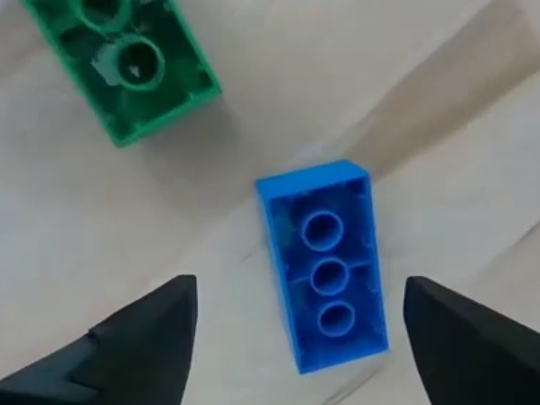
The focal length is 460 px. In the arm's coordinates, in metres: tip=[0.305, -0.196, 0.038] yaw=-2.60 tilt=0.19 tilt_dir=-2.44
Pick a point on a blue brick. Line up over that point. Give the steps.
Blue brick: at (324, 285)
Where the gripper would land: (278, 245)
Gap right in the image ≈ 0.015 m
Gap up in the image ≈ -0.015 m
Image right, in the arm's axes = (cos(yaw), sin(yaw)) = (cos(-2.60), sin(-2.60)) = (-0.857, -0.516)
Image up, in the arm's axes = (-sin(yaw), cos(yaw)) = (0.516, -0.857)
Move = gap right * image right + gap up * image up = 0.015 * (-0.857, -0.516) + (-0.015) * (0.516, -0.857) = (-0.021, 0.005) m
Target = tip + move = (0.305, -0.196) + (-0.021, 0.005) = (0.284, -0.191) m
Distance to move = sqrt((-0.021)^2 + 0.005^2) = 0.022 m
Lined up already (within 0.02 m)? 0.022 >= 0.02, so no
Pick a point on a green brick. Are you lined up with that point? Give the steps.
Green brick: at (110, 41)
Where the gripper would land: (278, 245)
Gap right in the image ≈ -0.043 m
Gap up in the image ≈ 0.060 m
Image right, in the arm's axes = (cos(yaw), sin(yaw)) = (cos(-2.60), sin(-2.60)) = (-0.857, -0.516)
Image up, in the arm's axes = (-sin(yaw), cos(yaw)) = (0.516, -0.857)
Move = gap right * image right + gap up * image up = -0.043 * (-0.857, -0.516) + 0.060 * (0.516, -0.857) = (0.068, -0.029) m
Target = tip + move = (0.305, -0.196) + (0.068, -0.029) = (0.373, -0.225) m
Distance to move = sqrt(0.068^2 + (-0.029)^2) = 0.074 m
Lined up (within 0.02 m)? 0.074 >= 0.02, so no
